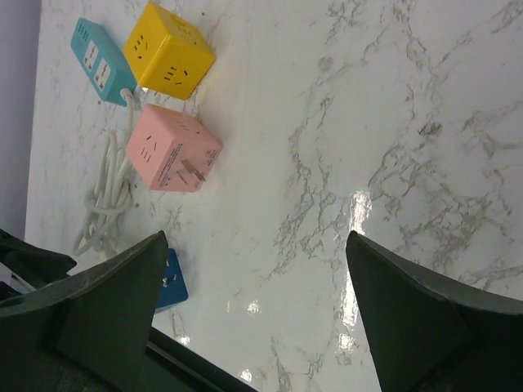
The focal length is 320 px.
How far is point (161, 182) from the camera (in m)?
0.29
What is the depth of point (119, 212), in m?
0.40
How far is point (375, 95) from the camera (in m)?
0.22
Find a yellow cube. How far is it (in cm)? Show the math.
Position in the image: (167, 53)
Endpoints: (131, 35), (203, 75)
Size in pixels = √((203 − 131)² + (75 − 35)²) = 82 px
Real size ≈ 7.9 cm
Depth = focal length × real size / size in pixels = 320 × 7.9 / 82 = 30.8 cm
